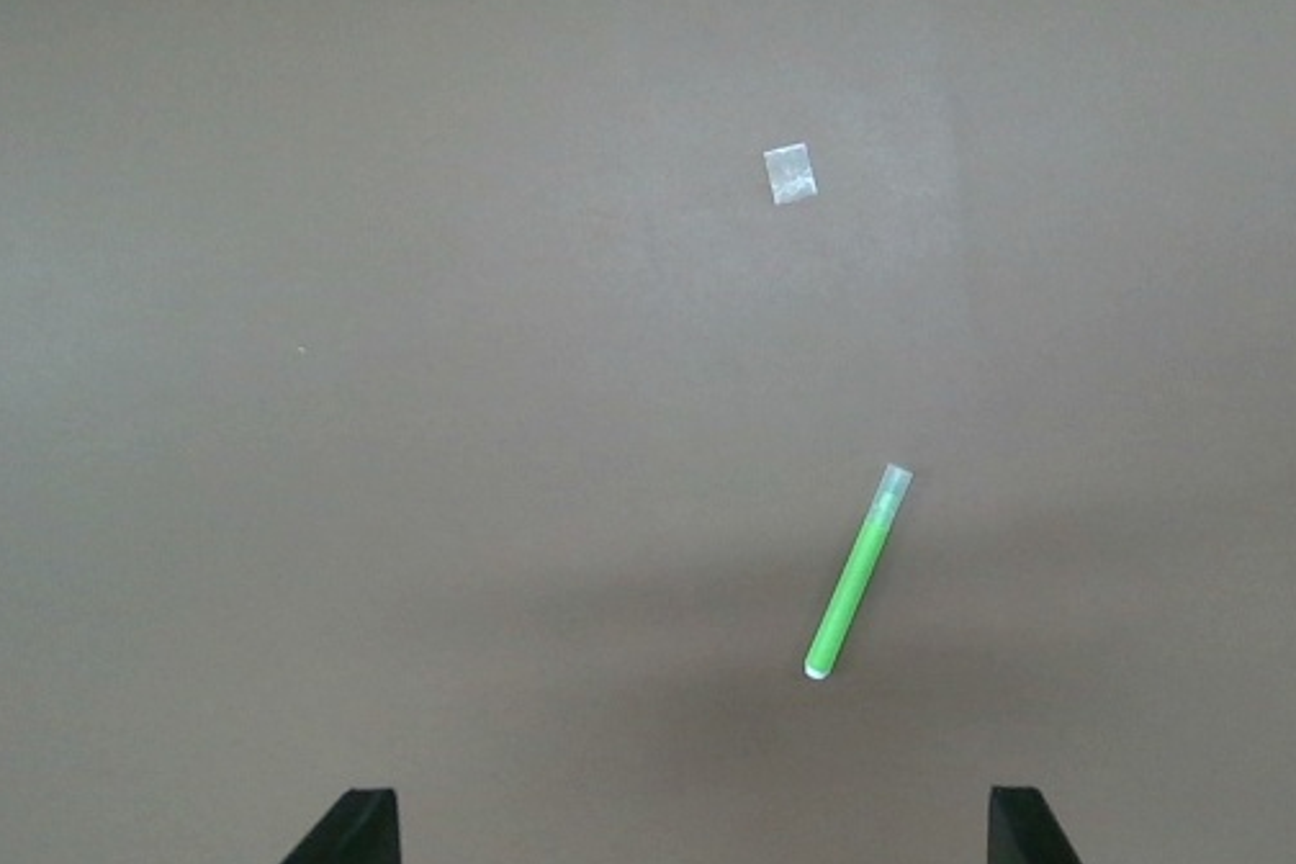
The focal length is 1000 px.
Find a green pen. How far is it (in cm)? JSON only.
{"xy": [896, 479], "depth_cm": 57.2}
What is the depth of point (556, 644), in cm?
59.4
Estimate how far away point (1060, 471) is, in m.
0.569
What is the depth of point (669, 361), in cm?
57.4
